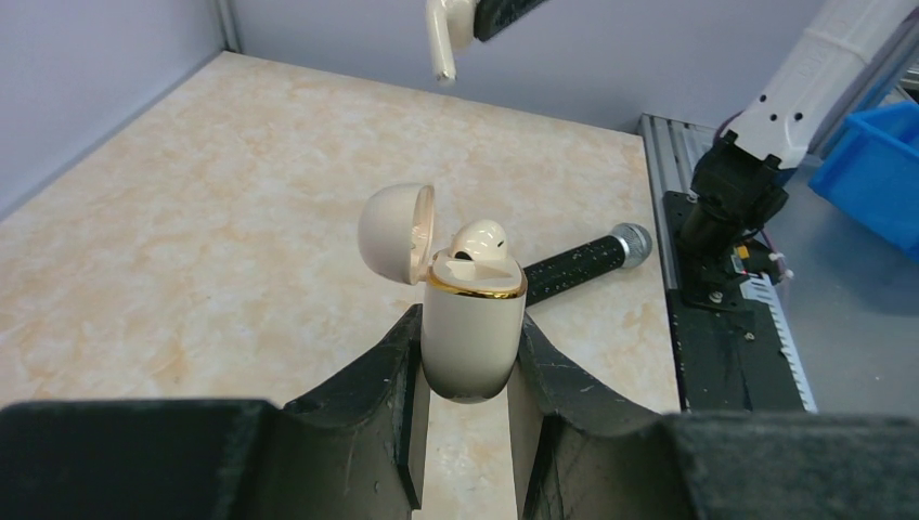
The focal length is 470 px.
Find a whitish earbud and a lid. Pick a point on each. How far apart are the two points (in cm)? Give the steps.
Whitish earbud: at (480, 241), depth ≈ 10.9 cm
Lid: at (397, 216), depth ≈ 9.4 cm
Difference in the image plane ≈ 1.8 cm
Depth difference = 10.9 − 9.4 = 1.5 cm
Total distance = √(difference in the image plane² + depth difference²) = √(1.8² + 1.5²) = 2.3 cm
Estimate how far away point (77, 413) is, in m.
0.034
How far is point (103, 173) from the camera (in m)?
0.545
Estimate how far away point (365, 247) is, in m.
0.095
